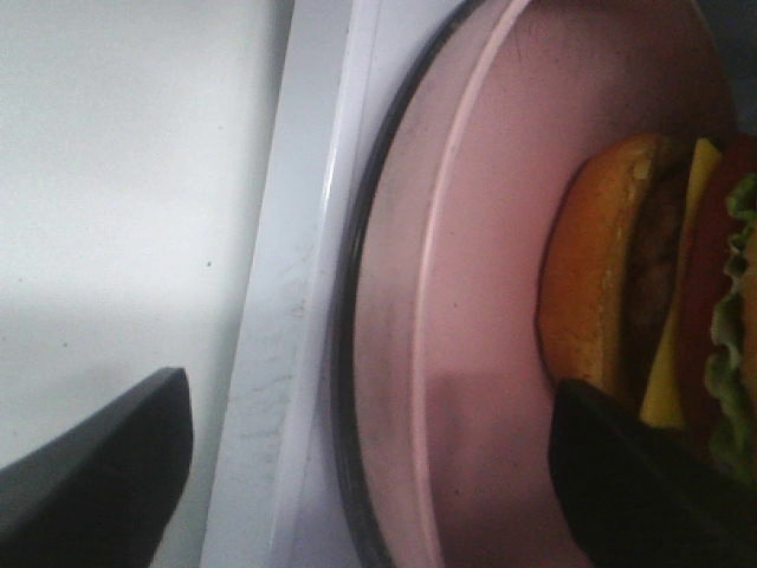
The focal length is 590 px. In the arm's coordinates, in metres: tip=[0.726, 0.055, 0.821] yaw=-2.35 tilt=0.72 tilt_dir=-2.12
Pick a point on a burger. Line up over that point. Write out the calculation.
Burger: pixel (652, 308)
Spot straight below the gripper: (215, 328)
Error right in the image ≈ 0.081 m
Error up in the image ≈ 0.012 m
Image right, in the arm's axes = (cos(yaw), sin(yaw)) = (cos(-2.35), sin(-2.35)) = (-0.703, -0.711)
Image up, in the arm's axes = (-sin(yaw), cos(yaw)) = (0.711, -0.703)
Move = error right × image right + error up × image up = 0.081 × (-0.703, -0.711) + 0.012 × (0.711, -0.703) = (-0.048, -0.066) m
New position = tip + move = (0.726, 0.055) + (-0.048, -0.066) = (0.678, -0.011) m
Distance to move = √((-0.048)² + (-0.066)²) = 0.082 m
Already lined up (within 0.02 m)? 0.082 ≥ 0.02, so no
